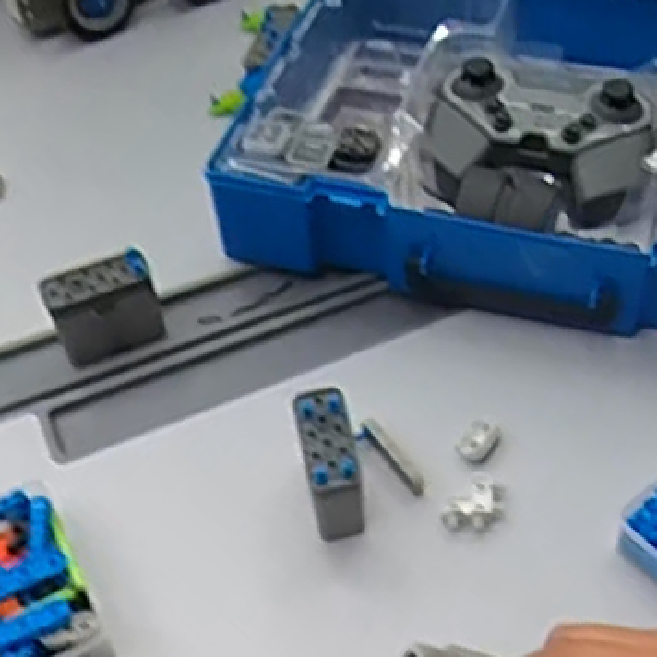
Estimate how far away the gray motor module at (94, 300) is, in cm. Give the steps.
Endpoints: (54, 328), (156, 293)
Physical size: about 5.9 cm
Size in pixels = sqrt((156 - 54)^2 + (328 - 293)^2) = 108 px
Focal length: about 1070 px
Depth = focal length * physical size / size in pixels = 1070 * 5.9 / 108 = 58.5 cm
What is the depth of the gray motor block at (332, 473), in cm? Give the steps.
Endpoints: (317, 388), (348, 538)
Physical size: about 7.4 cm
Size in pixels = sqrt((348 - 317)^2 + (538 - 388)^2) = 153 px
Depth = focal length * physical size / size in pixels = 1070 * 7.4 / 153 = 51.8 cm
